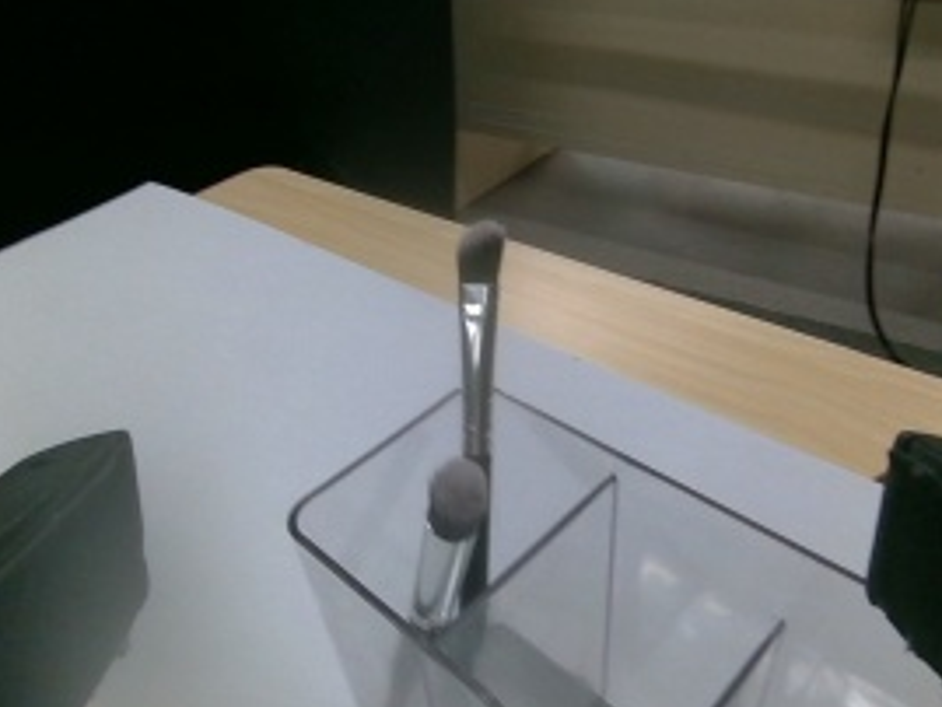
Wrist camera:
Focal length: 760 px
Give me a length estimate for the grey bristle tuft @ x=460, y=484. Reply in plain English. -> The longest side of the grey bristle tuft @ x=460, y=484 is approximately 1.1 cm.
